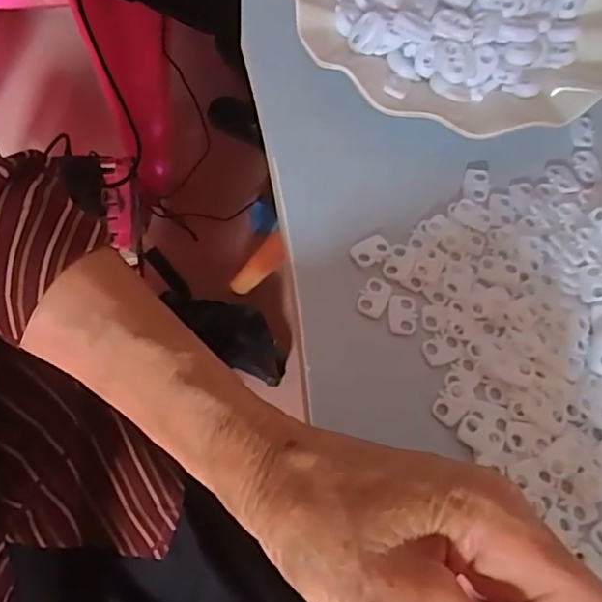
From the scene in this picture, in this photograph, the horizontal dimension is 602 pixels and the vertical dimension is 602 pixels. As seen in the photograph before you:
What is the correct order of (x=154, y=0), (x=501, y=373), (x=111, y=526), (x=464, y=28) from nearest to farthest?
(x=501, y=373) < (x=464, y=28) < (x=111, y=526) < (x=154, y=0)

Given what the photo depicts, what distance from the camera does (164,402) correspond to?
0.753 feet

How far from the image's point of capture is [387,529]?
0.180 metres

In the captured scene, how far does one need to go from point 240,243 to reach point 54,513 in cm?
77.7

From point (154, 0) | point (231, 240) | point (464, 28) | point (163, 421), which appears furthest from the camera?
point (231, 240)

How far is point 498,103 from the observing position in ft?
1.015

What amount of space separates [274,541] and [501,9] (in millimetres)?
271

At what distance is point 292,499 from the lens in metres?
0.190

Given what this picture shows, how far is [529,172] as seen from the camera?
308 millimetres

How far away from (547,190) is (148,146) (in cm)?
84.3

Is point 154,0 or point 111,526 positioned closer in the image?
point 111,526

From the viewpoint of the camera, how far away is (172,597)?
40.6 cm

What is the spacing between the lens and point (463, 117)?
306 mm

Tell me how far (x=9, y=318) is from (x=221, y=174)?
2.783 ft

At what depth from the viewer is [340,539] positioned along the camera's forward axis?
0.180 metres

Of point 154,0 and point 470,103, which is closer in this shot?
point 470,103

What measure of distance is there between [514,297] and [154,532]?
0.868ft

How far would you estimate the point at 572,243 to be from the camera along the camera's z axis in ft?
0.942

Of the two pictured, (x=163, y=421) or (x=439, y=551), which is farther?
(x=163, y=421)

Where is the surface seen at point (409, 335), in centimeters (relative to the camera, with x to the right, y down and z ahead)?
(4.7, 1.5, 27.1)

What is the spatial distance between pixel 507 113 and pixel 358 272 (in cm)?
11.9

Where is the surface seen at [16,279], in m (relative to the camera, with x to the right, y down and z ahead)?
(-0.124, -0.009, 0.255)

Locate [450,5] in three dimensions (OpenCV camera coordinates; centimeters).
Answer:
(7.6, -15.0, 30.2)
